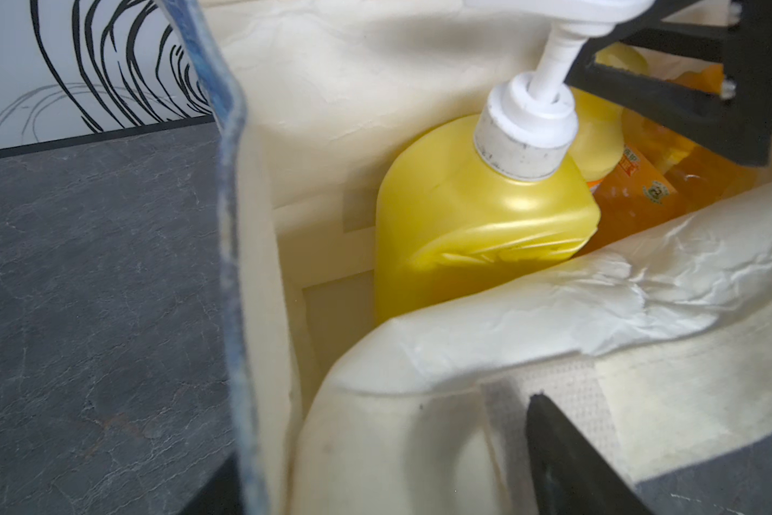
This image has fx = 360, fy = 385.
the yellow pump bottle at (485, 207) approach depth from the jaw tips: 6.5 centimetres
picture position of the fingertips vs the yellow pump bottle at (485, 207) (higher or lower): lower
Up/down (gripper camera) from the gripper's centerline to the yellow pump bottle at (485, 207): up
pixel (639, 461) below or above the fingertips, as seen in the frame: below
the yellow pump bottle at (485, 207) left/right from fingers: right by 2.9 centimetres
